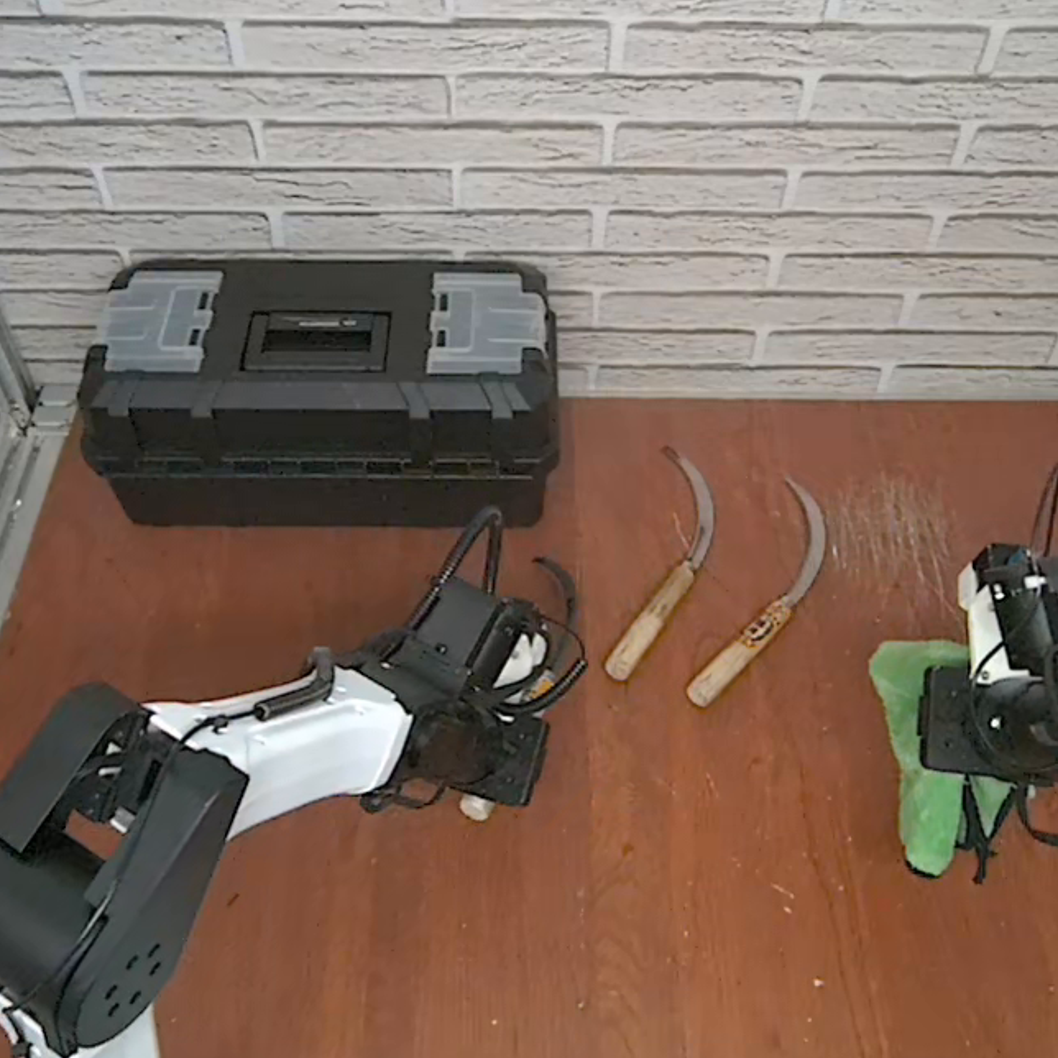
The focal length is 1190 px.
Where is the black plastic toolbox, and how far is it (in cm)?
(322, 391), 99.8 cm
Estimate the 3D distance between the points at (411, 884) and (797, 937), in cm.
29.3
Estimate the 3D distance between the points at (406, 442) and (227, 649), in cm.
25.0
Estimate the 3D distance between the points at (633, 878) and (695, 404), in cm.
52.6
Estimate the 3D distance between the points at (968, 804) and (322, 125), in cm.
75.3
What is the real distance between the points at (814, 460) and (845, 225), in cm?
23.1
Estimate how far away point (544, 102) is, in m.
1.02
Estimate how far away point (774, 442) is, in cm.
120.1
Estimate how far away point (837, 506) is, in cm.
114.6
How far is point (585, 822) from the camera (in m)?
0.94
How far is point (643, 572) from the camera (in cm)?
109.0
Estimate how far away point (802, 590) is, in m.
1.07
